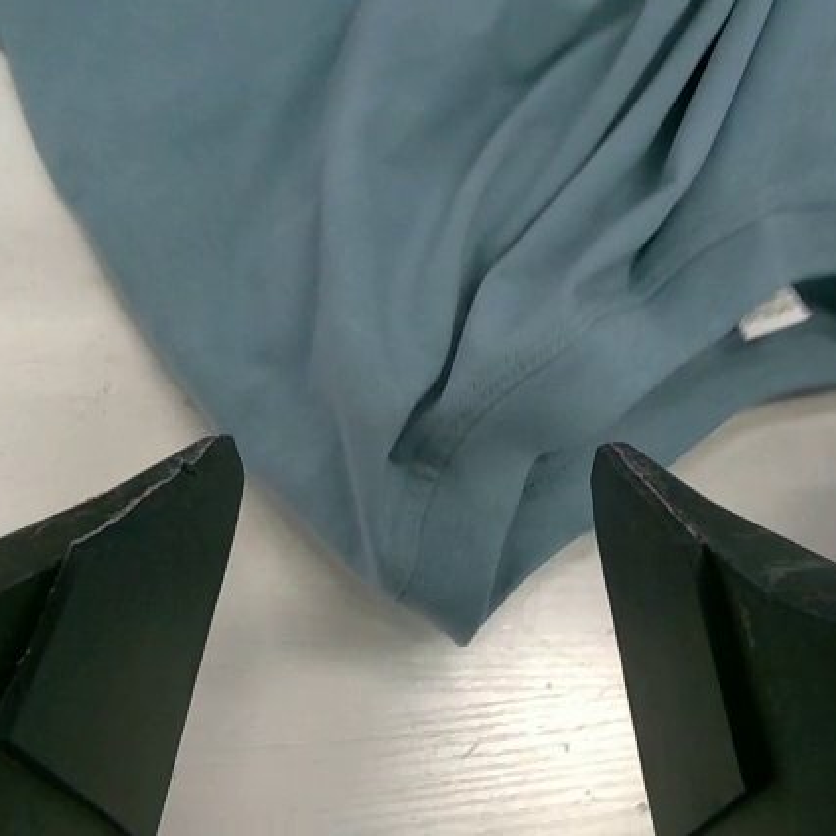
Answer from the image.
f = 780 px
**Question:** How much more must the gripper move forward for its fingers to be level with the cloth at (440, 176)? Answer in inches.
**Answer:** 4

